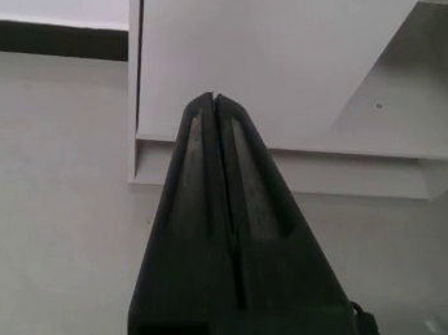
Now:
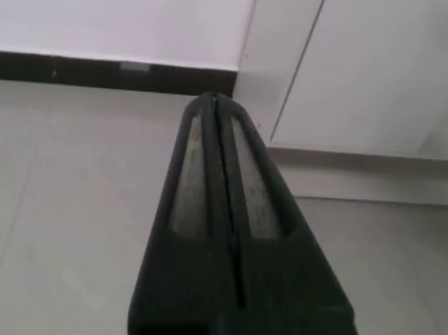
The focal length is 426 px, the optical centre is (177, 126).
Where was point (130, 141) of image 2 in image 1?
[4, 116]
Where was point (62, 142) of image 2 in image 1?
out of view
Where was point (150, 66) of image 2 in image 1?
[37, 26]
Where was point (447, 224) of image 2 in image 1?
[363, 217]
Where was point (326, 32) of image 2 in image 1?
[155, 7]
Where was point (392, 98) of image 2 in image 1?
[270, 86]
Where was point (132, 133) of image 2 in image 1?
[9, 106]
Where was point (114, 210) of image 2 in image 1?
out of view
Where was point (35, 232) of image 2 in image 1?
out of view
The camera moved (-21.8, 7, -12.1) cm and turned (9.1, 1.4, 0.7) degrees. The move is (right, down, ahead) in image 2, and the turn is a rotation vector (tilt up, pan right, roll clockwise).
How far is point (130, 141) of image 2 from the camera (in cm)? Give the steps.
Same point in image 1: (4, 116)
Lens distortion: small
With the camera's turn undone = (4, 116) rotated by (-9.1, -1.4, -0.7) degrees = (-10, 187)
Shift in x = -10 − 130 = -140 px
Pixels from centre = -10 − 177 = -187 px
Depth = (focal length × move right − pixels from centre × move ahead) ÷ shift = (426 × (-21.8) − (-187) × (-12.1)) ÷ (-140) = (-9286.8 − 2262.7) ÷ (-140) = -11549.5 ÷ (-140) = 82.5 cm
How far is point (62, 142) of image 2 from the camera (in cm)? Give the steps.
Same point in image 1: out of view, so can't triangulate
Estimated depth ≈ 80.6 cm
